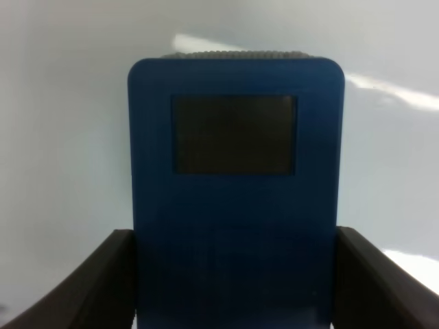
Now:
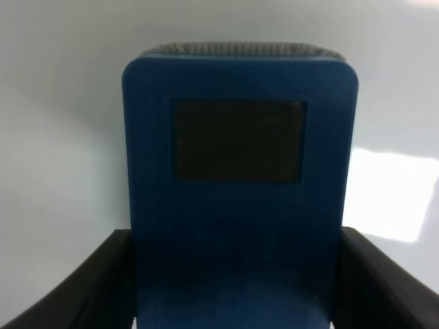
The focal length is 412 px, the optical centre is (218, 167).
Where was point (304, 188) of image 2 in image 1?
moved
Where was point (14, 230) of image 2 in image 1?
out of view
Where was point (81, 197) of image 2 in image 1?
out of view
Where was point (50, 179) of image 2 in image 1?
out of view
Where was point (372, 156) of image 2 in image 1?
out of view
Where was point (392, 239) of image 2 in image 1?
out of view
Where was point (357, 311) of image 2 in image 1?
on the gripper
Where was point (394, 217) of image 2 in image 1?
out of view
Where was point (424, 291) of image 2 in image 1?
on the gripper
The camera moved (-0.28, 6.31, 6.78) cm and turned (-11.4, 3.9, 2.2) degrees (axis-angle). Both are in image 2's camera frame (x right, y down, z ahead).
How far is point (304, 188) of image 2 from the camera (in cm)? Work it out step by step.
Match in image 1: it moved, so can't triangulate
Depth: about 10.3 cm
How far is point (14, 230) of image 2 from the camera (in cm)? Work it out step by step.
Match in image 1: out of view, so can't triangulate
Depth: about 17.9 cm
